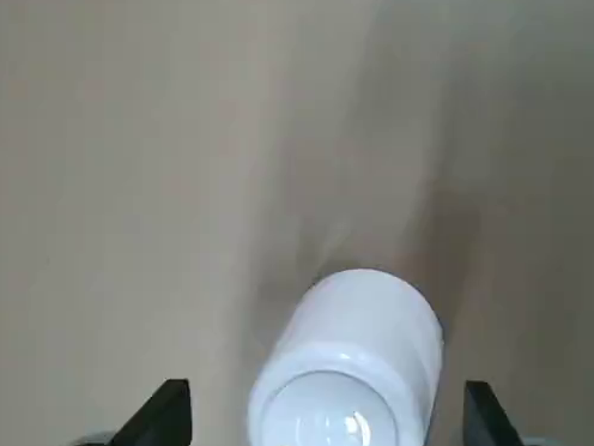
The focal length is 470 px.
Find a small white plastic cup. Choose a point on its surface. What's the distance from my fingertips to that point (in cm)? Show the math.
Where the fingertips would meet: pixel (330, 391), depth ≈ 15.6 cm
Small white plastic cup: pixel (344, 395), depth ≈ 13.9 cm
Ahead = object depth - fingertip depth = 13.9 - 15.6 = -1.7 cm
Right of the fingertips ≈ 0.5 cm
Down from the fingertips ≈ -0.4 cm
Distance = sqrt(ahead^2 + right^2 + down^2) = sqrt((-1.7)^2 + 0.5^2 + (-0.4)^2) = 1.8 cm
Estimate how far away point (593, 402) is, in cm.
21.0
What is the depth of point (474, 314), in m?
0.214
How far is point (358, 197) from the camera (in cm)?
21.5
